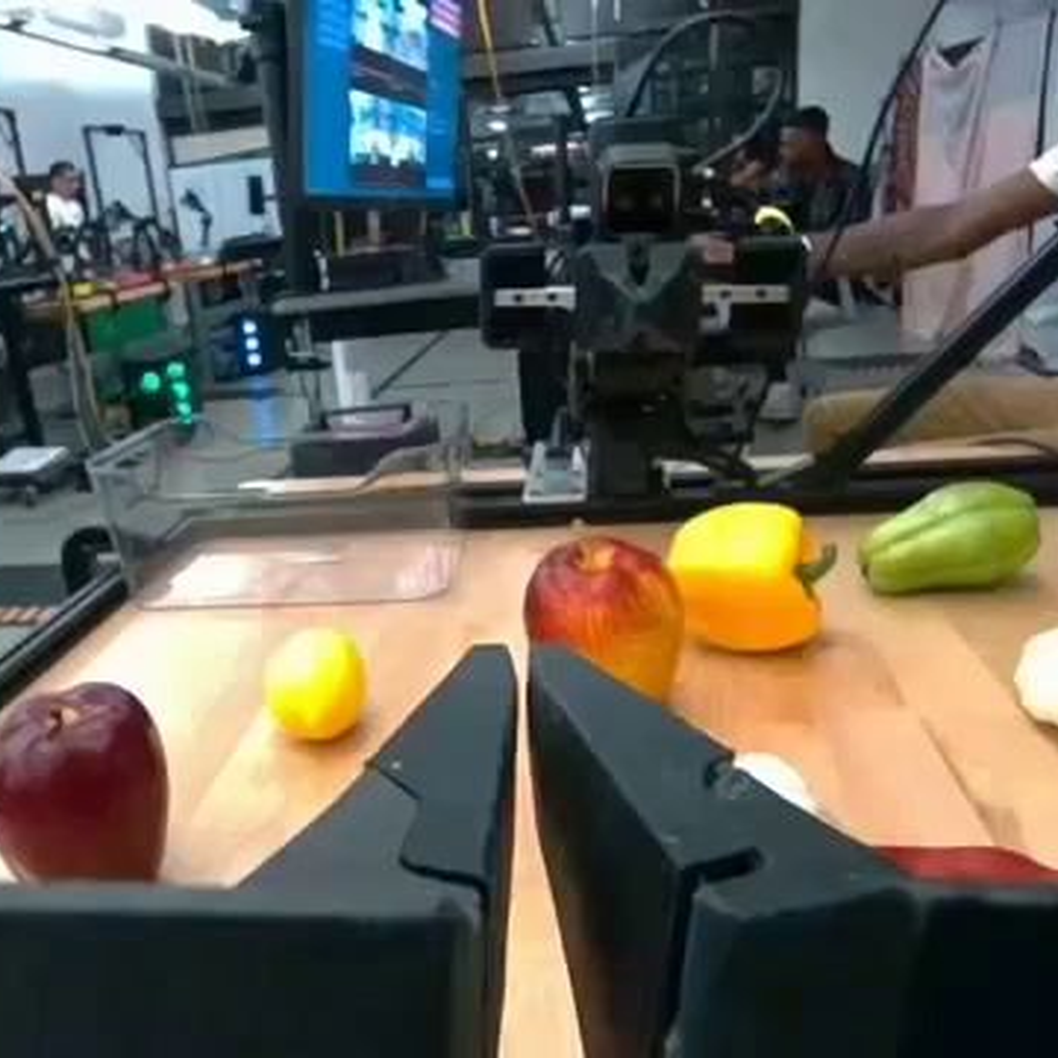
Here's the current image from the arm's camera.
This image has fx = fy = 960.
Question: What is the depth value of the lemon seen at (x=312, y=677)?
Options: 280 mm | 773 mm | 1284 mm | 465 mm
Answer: 465 mm

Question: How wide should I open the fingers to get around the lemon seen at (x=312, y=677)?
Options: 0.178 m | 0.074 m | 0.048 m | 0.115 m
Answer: 0.048 m

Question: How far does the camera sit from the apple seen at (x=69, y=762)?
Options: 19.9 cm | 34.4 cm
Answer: 34.4 cm

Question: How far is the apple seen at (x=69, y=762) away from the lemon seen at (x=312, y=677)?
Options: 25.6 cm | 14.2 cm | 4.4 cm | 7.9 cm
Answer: 14.2 cm

